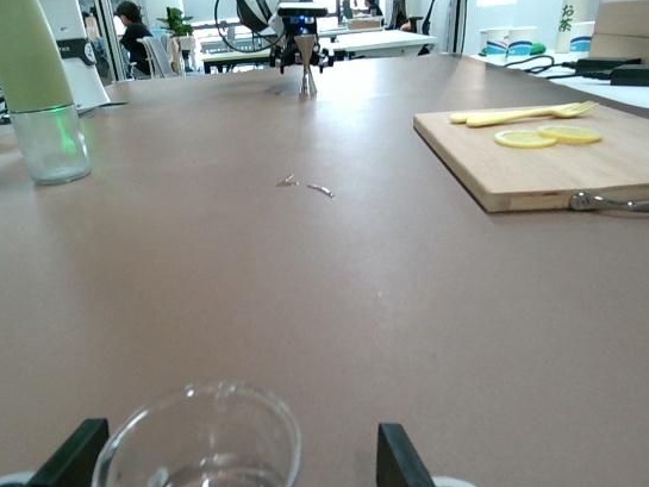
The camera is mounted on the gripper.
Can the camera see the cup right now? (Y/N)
Y

